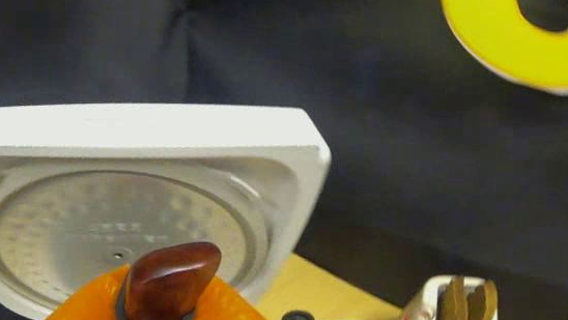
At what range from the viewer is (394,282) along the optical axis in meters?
0.588

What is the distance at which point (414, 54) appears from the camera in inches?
18.11

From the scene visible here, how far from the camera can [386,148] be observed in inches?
20.53

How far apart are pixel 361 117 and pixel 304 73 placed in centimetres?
12.2

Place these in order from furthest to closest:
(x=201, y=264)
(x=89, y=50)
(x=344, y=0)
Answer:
(x=89, y=50) > (x=344, y=0) > (x=201, y=264)

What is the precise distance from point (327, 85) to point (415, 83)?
14.6 cm

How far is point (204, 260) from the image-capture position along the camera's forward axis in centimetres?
9.7

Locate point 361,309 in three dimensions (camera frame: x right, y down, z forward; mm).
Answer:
(187, 334, 610)

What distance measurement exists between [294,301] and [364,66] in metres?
0.492

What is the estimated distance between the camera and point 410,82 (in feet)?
1.564

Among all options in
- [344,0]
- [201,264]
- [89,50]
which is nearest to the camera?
[201,264]

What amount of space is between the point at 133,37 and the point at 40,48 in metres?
0.193

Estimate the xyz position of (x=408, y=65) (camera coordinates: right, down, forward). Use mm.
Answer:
(202, -148, 470)

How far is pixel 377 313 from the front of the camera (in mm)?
605

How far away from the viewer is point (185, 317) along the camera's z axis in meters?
0.096

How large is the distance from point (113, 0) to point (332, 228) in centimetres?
65.6

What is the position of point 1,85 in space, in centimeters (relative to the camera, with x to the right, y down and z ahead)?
(-51.3, -15.4, 43.9)

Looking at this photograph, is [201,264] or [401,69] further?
[401,69]

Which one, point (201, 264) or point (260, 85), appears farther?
point (260, 85)

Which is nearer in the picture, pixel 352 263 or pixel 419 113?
pixel 419 113

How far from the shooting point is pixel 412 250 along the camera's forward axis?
560 mm

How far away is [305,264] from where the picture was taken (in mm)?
649

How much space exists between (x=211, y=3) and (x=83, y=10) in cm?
26.6
